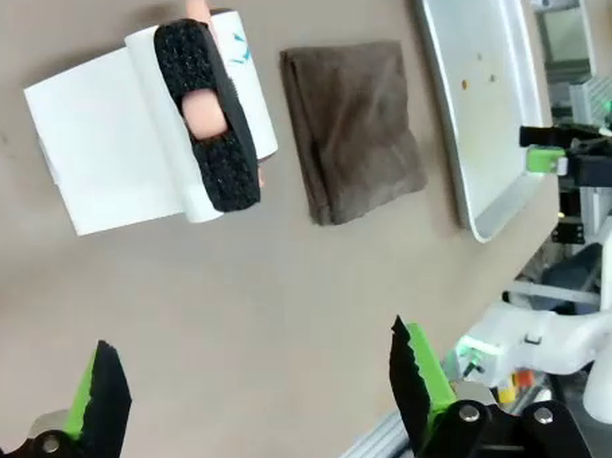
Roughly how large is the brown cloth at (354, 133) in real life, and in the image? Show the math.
Actual span ≈ 16.1 cm
Opposite edges: (338, 47), (369, 211)
Span in the image = √((369 - 338)² + (211 - 47)²) = 167 px
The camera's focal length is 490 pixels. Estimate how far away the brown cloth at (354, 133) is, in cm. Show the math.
Depth = focal length · actual span / span in the image = 490 · 16.1 / 167 = 47.2 cm
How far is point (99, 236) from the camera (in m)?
0.322
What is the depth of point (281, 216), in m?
0.418
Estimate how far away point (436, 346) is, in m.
0.605
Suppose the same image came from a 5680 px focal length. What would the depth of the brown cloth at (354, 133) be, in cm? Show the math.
Depth = focal length · actual span / span in the image = 5680 · 16.1 / 167 = 547.6 cm
